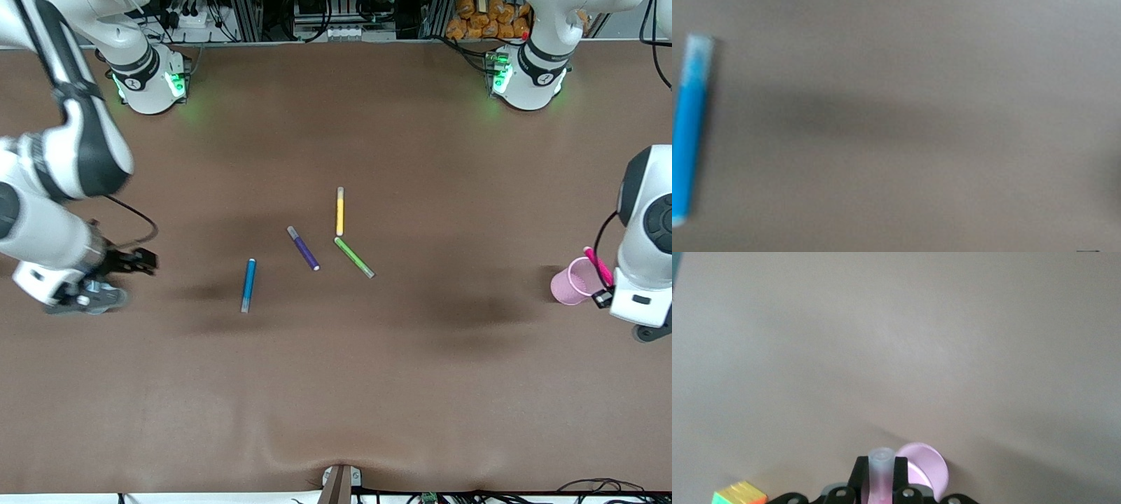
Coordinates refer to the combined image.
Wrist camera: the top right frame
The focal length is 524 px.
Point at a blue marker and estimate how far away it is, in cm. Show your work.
Pixel: (687, 131)
Opposite edges: (673, 227), (700, 35)
Size in pixels = √((700 − 673)² + (227 − 35)²) = 194 px
Physical size ≈ 13.4 cm
Depth = focal length × physical size ÷ size in pixels = 524 × 13.4 ÷ 194 = 36.2 cm
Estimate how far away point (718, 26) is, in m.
0.34
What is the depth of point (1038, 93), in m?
0.35
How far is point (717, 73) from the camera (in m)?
0.34
